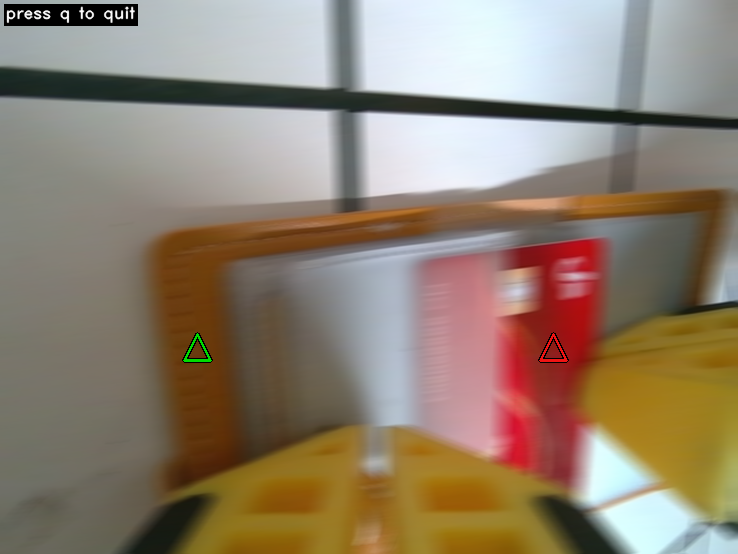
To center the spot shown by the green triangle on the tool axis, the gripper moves 3.1 cm left and 2.7 cm up.
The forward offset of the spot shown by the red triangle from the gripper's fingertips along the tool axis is 2.6 cm.
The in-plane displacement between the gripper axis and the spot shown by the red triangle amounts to 4.5 cm right and 0.6 cm up.
